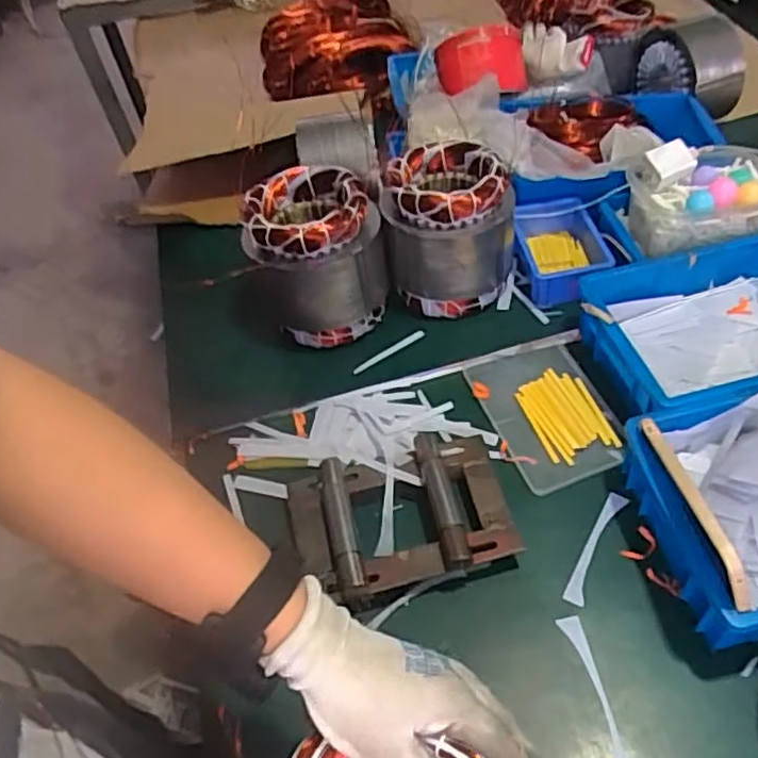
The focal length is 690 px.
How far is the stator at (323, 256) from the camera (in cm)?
78.8
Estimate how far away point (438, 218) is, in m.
0.743
